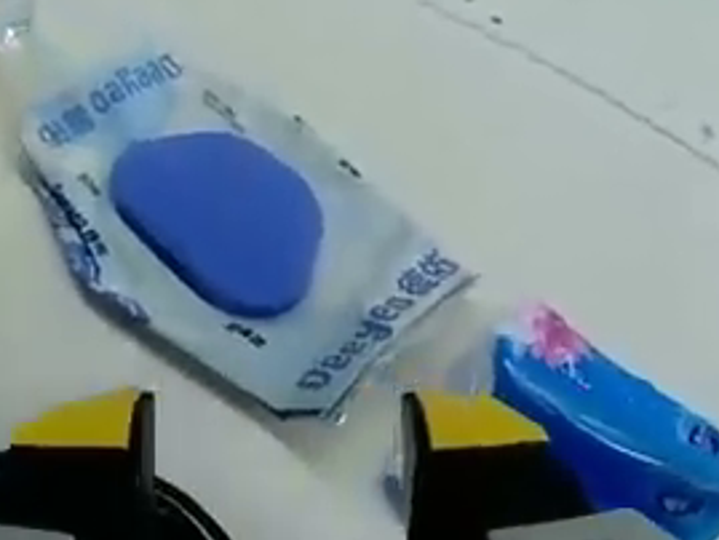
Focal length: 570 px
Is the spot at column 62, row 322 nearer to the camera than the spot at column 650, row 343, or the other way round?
The spot at column 62, row 322
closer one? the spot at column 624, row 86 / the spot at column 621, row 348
The spot at column 621, row 348
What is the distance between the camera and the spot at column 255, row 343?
8.4 in
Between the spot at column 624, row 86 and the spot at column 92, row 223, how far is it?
15.2 in
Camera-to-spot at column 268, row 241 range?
9.4 in
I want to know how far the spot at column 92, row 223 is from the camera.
9.0 in
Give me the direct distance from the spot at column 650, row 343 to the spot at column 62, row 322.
10.6 in
